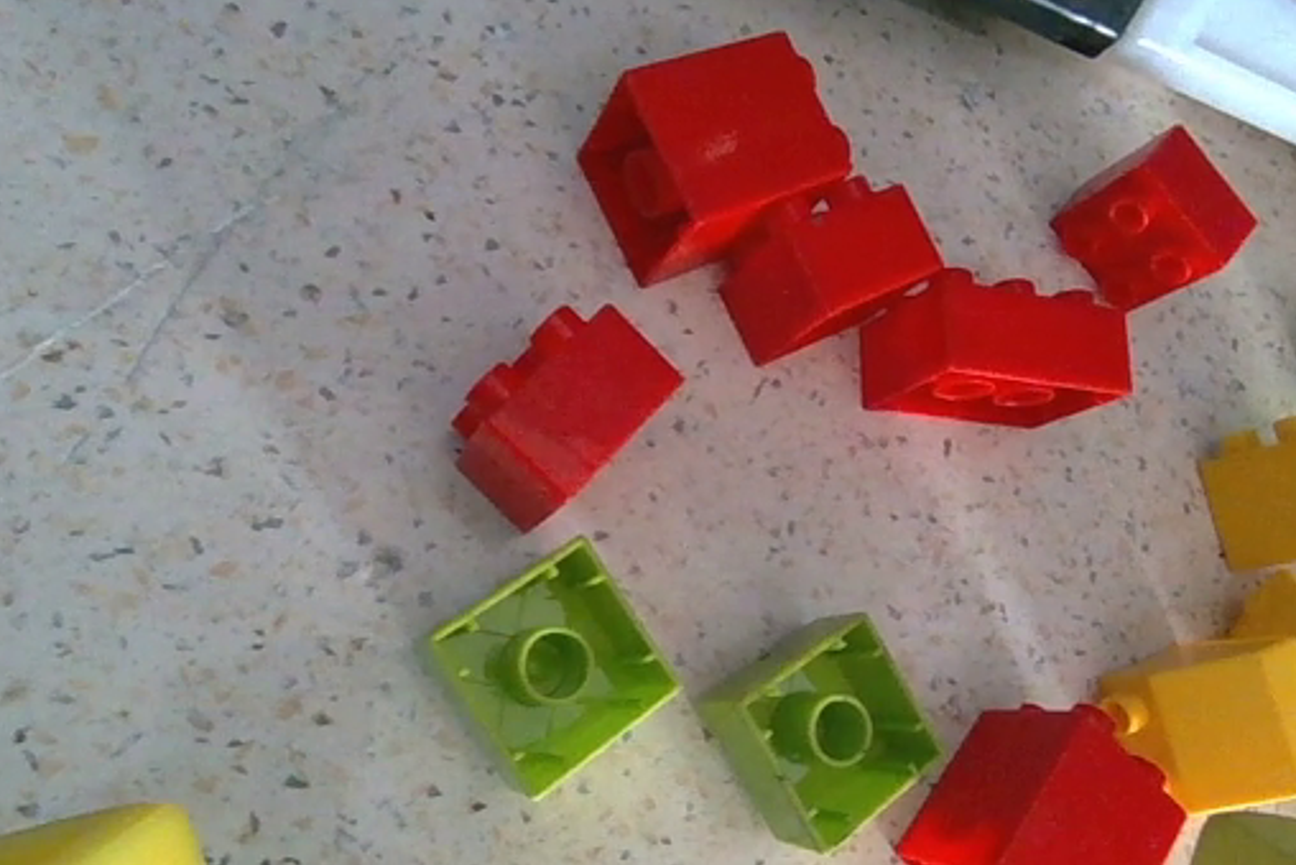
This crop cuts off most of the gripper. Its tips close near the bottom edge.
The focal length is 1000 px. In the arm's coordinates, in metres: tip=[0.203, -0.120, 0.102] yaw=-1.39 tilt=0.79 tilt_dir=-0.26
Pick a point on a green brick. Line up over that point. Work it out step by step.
Green brick: pixel (552, 659)
Spot straight below the gripper: (488, 793)
Offset right in the picture ≈ 0.006 m
Offset up in the picture ≈ 0.023 m
Picture right, in the arm's axes = (cos(yaw), sin(yaw)) = (cos(-1.39), sin(-1.39)) = (0.180, -0.984)
Picture up, in the arm's axes = (-sin(yaw), cos(yaw)) = (0.984, 0.180)
Move = offset right × picture right + offset up × picture up = 0.006 × (0.180, -0.984) + 0.023 × (0.984, 0.180) = (0.024, -0.002) m
Goal = tip + move = (0.203, -0.120) + (0.024, -0.002) = (0.227, -0.122) m
Length of the move = √(0.024² + (-0.002)²) = 0.024 m
Already lined up (within 0.02 m)? 0.024 ≥ 0.02, so no
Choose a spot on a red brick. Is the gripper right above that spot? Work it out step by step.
Red brick: pixel (1042, 835)
Spot straight below the gripper: (488, 793)
Offset right in the picture ≈ 0.095 m
Offset up in the picture ≈ -0.007 m
Picture right, in the arm's axes = (cos(yaw), sin(yaw)) = (cos(-1.39), sin(-1.39)) = (0.180, -0.984)
Picture up, in the arm's axes = (-sin(yaw), cos(yaw)) = (0.984, 0.180)
Move = offset right × picture right + offset up × picture up = 0.095 × (0.180, -0.984) + (-0.007) × (0.984, 0.180) = (0.010, -0.095) m
Goal = tip + move = (0.203, -0.120) + (0.010, -0.095) = (0.213, -0.215) m
Length of the move = √(0.010² + (-0.095)²) = 0.096 m
Lined up (within 0.02 m)? 0.096 ≥ 0.02, so no
